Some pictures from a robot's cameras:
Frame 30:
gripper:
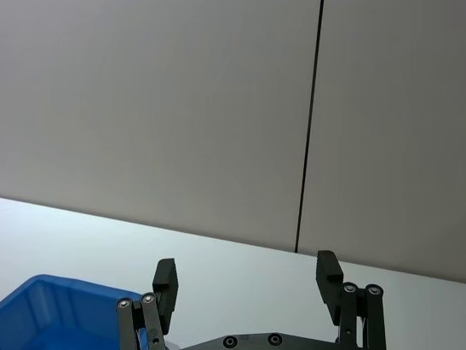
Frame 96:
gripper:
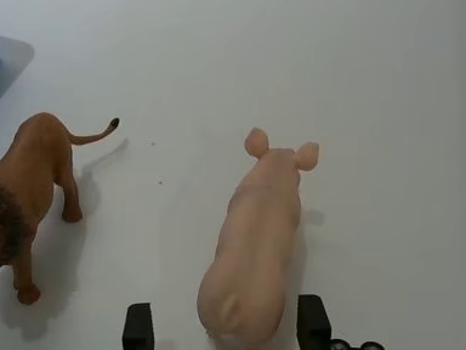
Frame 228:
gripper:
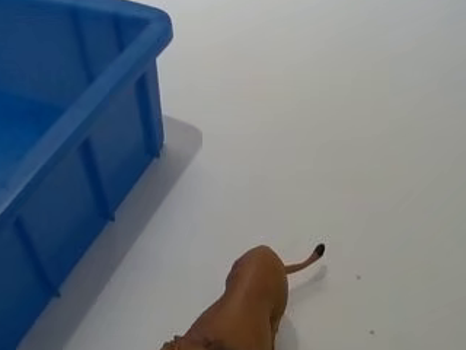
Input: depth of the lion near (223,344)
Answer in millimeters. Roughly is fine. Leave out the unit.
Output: 161
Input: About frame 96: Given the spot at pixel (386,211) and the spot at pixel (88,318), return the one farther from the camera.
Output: spot at pixel (386,211)
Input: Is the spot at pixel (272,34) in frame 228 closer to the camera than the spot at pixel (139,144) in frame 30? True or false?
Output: True
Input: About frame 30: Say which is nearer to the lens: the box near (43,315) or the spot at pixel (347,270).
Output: box near (43,315)
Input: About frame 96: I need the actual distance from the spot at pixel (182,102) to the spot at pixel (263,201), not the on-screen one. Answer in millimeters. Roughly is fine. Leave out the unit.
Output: 123
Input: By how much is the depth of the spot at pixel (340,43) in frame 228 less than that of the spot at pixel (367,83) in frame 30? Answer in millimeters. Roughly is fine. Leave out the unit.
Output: 67
